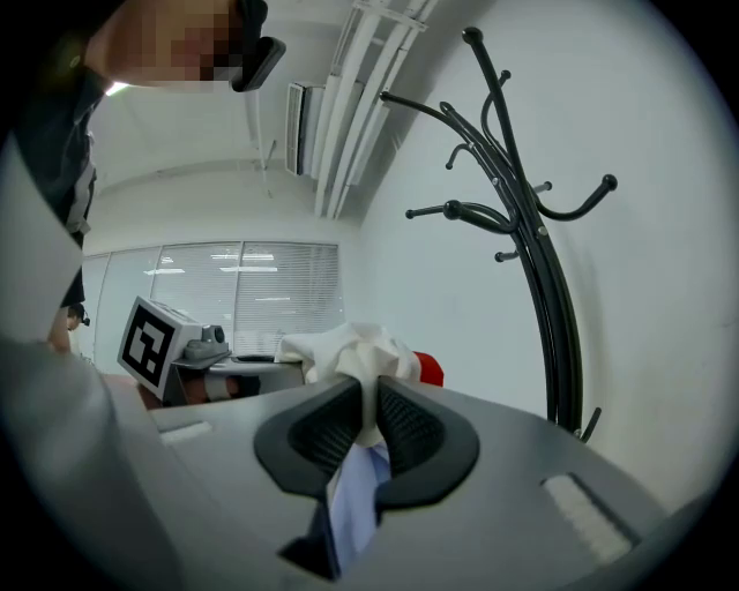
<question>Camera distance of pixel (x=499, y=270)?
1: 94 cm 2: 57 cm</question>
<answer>2</answer>
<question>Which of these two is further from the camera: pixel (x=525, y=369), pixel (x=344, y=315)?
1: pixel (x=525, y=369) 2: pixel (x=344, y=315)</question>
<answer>2</answer>
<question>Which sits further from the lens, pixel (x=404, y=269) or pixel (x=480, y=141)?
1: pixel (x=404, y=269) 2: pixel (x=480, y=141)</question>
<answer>1</answer>
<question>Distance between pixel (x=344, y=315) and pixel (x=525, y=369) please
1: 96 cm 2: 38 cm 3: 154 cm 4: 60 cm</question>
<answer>3</answer>
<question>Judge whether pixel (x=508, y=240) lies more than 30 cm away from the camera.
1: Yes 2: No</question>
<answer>1</answer>
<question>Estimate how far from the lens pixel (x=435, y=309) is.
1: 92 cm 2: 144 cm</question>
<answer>1</answer>
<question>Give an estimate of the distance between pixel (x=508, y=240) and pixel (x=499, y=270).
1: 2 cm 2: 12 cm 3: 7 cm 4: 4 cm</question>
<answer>2</answer>
